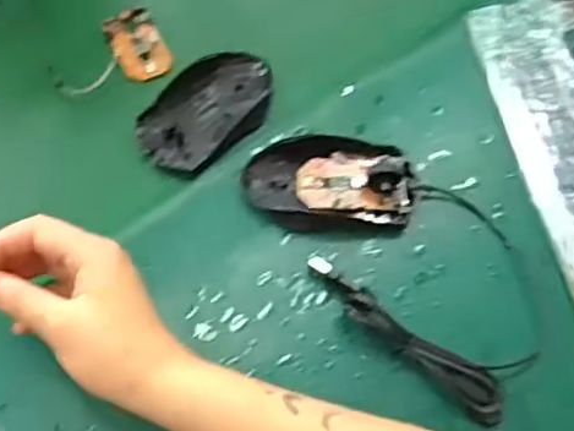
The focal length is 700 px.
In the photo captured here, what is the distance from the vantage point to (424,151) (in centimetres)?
50.1

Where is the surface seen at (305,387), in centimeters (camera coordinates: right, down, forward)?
(1.0, 10.3, 42.3)

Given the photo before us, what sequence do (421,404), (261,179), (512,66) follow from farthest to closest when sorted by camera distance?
(512,66), (261,179), (421,404)

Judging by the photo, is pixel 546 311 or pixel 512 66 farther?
pixel 512 66

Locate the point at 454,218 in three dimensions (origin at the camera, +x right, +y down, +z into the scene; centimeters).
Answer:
(11.0, 0.2, 47.7)

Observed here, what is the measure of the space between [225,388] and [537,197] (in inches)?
9.80

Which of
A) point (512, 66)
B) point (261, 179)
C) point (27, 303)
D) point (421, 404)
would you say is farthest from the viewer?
point (512, 66)

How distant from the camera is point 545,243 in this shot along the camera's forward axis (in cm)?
46.9

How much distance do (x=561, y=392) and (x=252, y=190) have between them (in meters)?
0.22

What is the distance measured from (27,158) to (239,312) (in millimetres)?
252

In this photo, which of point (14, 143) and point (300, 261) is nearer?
point (300, 261)

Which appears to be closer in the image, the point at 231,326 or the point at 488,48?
the point at 231,326

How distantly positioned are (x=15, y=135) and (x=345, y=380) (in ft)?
1.11

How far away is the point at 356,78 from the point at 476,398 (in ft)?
0.81

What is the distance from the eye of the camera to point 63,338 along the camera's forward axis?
0.35 metres

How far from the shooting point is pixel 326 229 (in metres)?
0.46

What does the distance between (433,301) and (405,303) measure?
18 mm

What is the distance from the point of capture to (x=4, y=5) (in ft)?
1.83

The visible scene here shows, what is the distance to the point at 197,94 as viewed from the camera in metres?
0.52

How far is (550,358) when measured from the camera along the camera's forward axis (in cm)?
43.9

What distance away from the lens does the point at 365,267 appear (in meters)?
0.46

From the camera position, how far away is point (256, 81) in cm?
52.3

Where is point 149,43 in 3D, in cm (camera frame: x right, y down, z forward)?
(-10.7, -13.3, 53.6)
